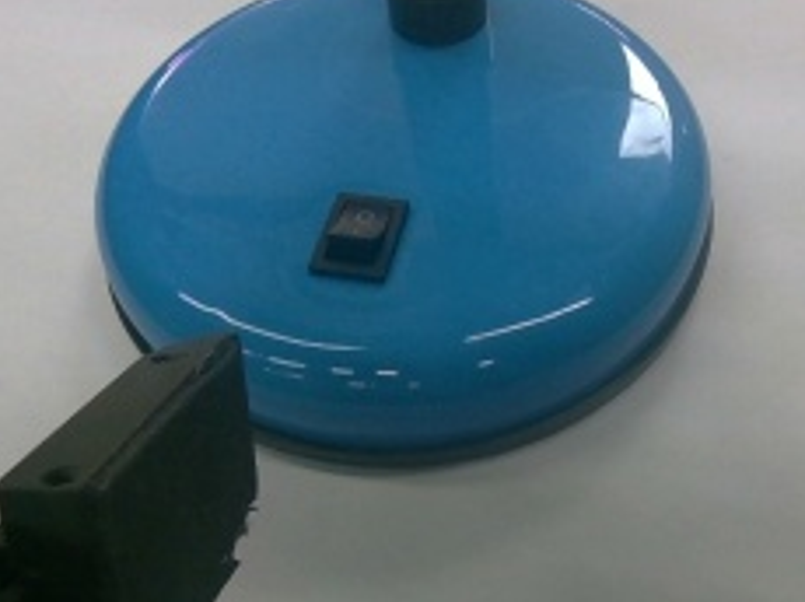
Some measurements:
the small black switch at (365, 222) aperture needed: 0.5 inches
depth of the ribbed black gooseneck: 7.2 inches
